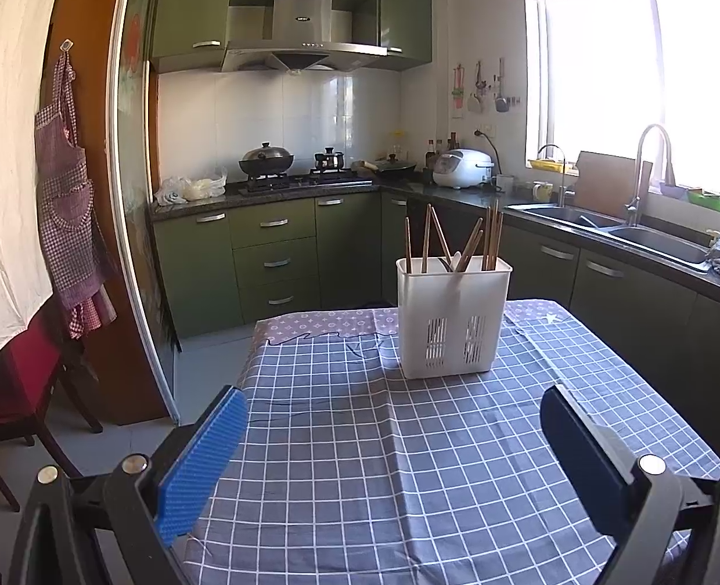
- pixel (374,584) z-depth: 22 cm
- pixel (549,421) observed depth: 10 cm
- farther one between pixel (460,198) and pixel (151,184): pixel (151,184)
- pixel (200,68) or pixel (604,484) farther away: pixel (200,68)
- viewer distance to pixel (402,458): 35 cm
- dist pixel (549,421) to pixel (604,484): 4 cm
